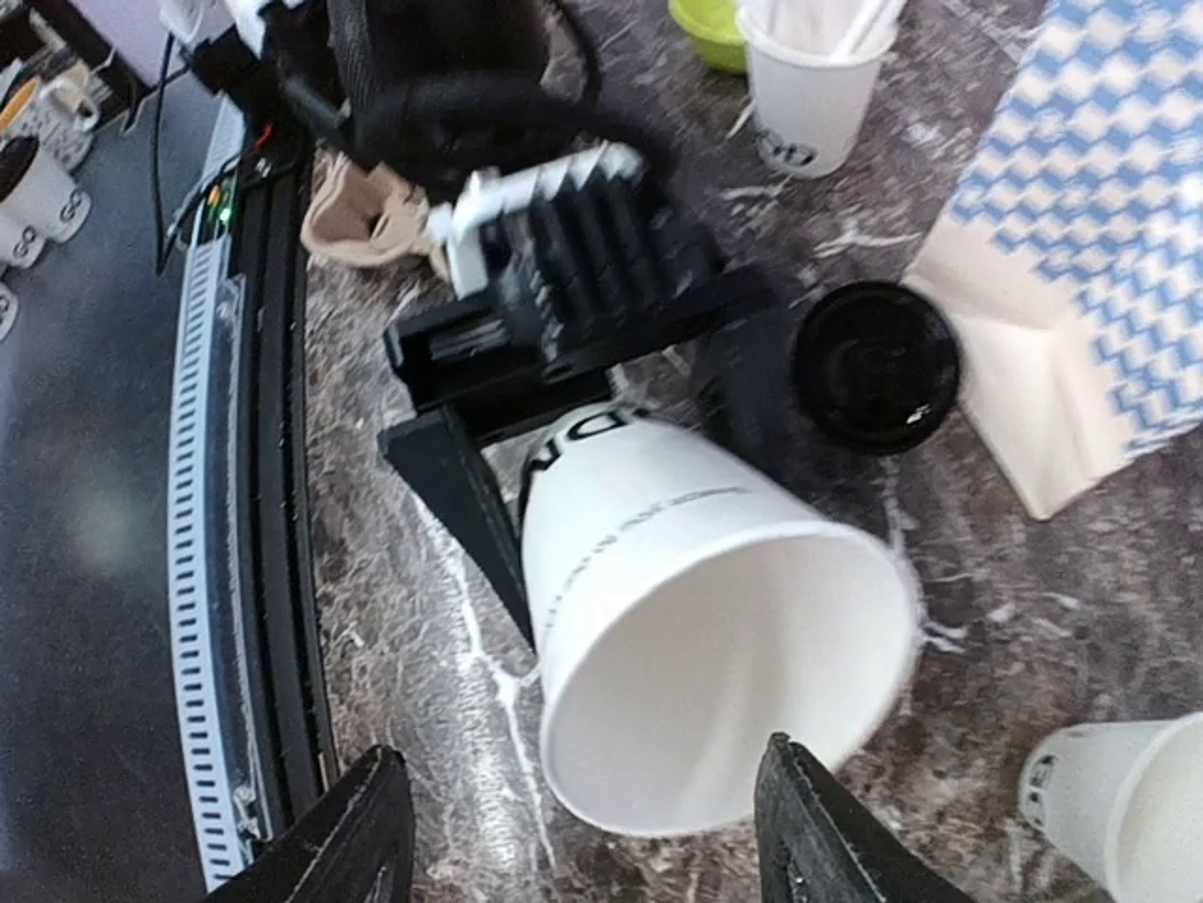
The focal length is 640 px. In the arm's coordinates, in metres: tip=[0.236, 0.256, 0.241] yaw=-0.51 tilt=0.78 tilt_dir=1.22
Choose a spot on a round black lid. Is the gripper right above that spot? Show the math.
Round black lid: pixel (874, 348)
Spot straight below the gripper: (612, 750)
Offset right in the picture ≈ 0.124 m
Offset up in the picture ≈ 0.171 m
Picture right, in the arm's axes = (cos(yaw), sin(yaw)) = (cos(-0.51), sin(-0.51)) = (0.873, -0.488)
Picture up, in the arm's axes = (-sin(yaw), cos(yaw)) = (0.488, 0.873)
Move = offset right · picture right + offset up · picture up = 0.124 · (0.873, -0.488) + 0.171 · (0.488, 0.873) = (0.192, 0.089) m
New position = tip + move = (0.236, 0.256) + (0.192, 0.089) = (0.428, 0.345) m
Distance to move = √(0.192² + 0.089²) = 0.212 m
Lined up (within 0.02 m)? 0.212 ≥ 0.02, so no
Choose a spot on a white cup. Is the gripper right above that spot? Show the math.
White cup: pixel (734, 659)
Spot straight below the gripper: (612, 750)
Offset right in the picture ≈ 0.027 m
Offset up in the picture ≈ 0.019 m
Picture right, in the arm's axes = (cos(yaw), sin(yaw)) = (cos(-0.51), sin(-0.51)) = (0.873, -0.488)
Picture up, in the arm's axes = (-sin(yaw), cos(yaw)) = (0.488, 0.873)
Move = offset right · picture right + offset up · picture up = 0.027 · (0.873, -0.488) + 0.019 · (0.488, 0.873) = (0.033, 0.003) m
New position = tip + move = (0.236, 0.256) + (0.033, 0.003) = (0.269, 0.259) m
Distance to move = √(0.033² + 0.003²) = 0.033 m
Lined up (within 0.02 m)? 0.033 ≥ 0.02, so no
